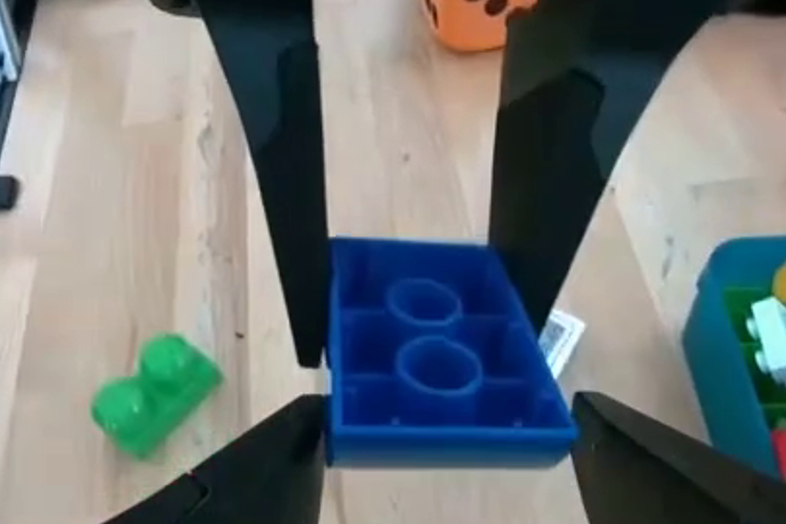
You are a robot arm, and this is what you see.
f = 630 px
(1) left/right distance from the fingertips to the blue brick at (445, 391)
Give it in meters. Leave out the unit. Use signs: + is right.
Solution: -0.002
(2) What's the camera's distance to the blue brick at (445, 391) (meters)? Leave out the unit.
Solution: 0.087
